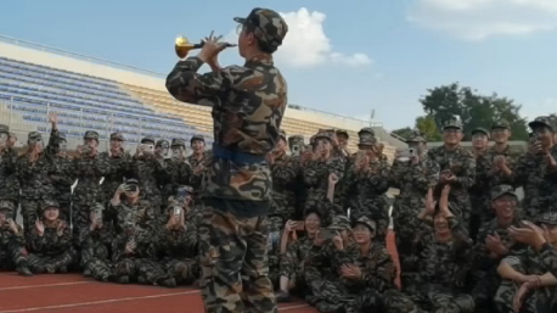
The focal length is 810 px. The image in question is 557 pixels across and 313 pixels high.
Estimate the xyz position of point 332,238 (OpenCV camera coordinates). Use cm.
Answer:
(59, 90, 907)

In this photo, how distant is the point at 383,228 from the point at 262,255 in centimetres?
516

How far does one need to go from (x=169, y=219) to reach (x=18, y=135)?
10869 millimetres

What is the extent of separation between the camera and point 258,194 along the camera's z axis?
16.2 ft

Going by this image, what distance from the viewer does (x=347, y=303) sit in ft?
28.8

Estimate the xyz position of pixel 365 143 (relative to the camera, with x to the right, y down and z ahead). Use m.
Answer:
(1.08, -0.17, 10.31)

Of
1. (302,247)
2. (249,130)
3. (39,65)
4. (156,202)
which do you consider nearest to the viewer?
(249,130)

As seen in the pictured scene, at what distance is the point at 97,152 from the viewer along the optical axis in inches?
497

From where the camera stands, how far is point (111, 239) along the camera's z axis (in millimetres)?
11803

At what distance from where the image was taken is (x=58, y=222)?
12.0 metres

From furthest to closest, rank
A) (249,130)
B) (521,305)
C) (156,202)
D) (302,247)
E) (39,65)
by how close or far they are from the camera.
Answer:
1. (39,65)
2. (156,202)
3. (302,247)
4. (521,305)
5. (249,130)

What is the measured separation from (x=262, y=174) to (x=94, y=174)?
7.88 metres

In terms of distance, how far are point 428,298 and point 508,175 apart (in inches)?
67.2

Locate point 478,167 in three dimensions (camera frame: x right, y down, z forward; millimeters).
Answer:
(2258, 121, 9401)

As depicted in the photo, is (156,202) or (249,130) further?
(156,202)

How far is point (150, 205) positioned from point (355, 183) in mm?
3148

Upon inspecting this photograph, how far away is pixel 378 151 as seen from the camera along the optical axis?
10549mm

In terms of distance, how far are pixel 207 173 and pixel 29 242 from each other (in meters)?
7.80

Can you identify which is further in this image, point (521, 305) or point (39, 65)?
point (39, 65)

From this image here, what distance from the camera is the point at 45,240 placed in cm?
1191

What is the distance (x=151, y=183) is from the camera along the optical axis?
1212 cm

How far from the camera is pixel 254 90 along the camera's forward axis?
4.93 m

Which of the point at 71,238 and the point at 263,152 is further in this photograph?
the point at 71,238
